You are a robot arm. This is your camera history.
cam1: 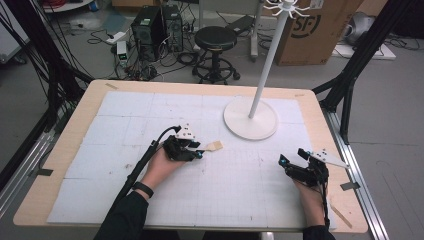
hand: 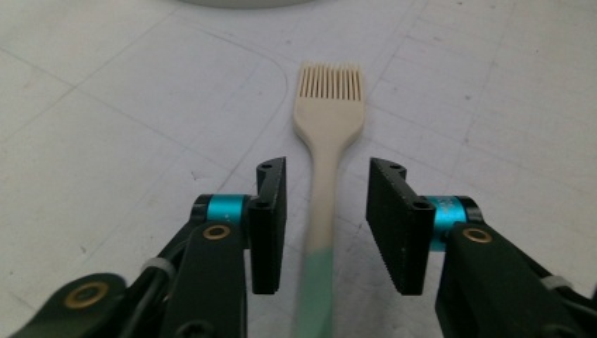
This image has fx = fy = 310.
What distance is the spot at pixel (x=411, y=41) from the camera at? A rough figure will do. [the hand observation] 17 cm.
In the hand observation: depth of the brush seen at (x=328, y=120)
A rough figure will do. 14 cm.
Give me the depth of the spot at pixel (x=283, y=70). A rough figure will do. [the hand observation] 16 cm.
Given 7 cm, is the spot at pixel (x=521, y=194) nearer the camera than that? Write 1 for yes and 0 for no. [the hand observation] 0
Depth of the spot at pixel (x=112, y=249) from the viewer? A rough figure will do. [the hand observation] 11 cm.
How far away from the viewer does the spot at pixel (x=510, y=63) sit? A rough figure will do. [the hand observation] 16 cm.
